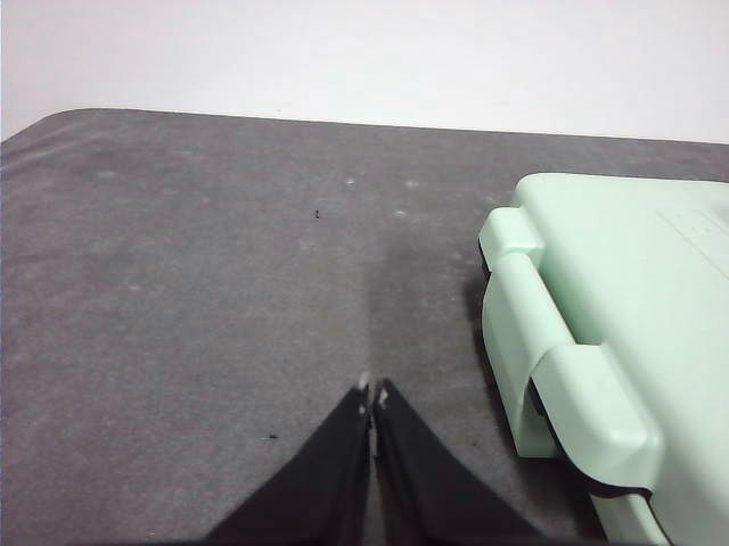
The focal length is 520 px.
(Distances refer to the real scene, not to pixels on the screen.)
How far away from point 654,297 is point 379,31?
526mm

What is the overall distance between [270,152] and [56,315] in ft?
1.03

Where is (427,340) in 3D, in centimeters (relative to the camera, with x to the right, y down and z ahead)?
(3.4, 4.2, 32.5)

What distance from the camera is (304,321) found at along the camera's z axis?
13.08 inches

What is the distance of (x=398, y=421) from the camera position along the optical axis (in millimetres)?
96

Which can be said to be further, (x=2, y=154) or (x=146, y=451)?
(x=2, y=154)

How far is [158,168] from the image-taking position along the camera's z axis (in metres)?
0.52

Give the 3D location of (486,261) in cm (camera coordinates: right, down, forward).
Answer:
(6.6, -0.7, 29.8)

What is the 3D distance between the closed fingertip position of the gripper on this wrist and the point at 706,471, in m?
0.11

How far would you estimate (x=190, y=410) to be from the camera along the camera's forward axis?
0.27m

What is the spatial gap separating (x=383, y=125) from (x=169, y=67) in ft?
0.91

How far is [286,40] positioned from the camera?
2.084 ft

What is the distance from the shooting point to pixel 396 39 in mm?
640

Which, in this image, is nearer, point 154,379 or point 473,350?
point 154,379

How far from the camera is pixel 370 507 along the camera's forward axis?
230 mm

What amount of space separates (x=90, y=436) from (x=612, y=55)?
2.289ft

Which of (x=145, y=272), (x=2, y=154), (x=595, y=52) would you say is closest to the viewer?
(x=145, y=272)

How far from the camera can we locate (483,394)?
0.29 m

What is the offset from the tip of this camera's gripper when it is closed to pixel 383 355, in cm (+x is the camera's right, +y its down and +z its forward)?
(0.6, 2.3, 17.9)

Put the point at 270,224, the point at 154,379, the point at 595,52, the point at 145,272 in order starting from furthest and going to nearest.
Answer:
the point at 595,52, the point at 270,224, the point at 145,272, the point at 154,379

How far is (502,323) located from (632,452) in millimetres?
103

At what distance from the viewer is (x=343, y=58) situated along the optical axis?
650 millimetres

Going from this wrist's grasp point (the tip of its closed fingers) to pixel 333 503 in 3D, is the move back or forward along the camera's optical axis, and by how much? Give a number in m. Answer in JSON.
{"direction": "back", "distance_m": 0.060}

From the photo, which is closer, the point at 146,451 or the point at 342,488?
the point at 342,488

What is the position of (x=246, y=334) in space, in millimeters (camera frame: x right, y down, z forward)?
(-78, 38, 318)

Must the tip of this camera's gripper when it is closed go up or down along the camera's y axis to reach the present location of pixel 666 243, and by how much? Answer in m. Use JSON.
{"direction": "up", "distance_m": 0.042}

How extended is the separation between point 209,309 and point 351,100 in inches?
16.99
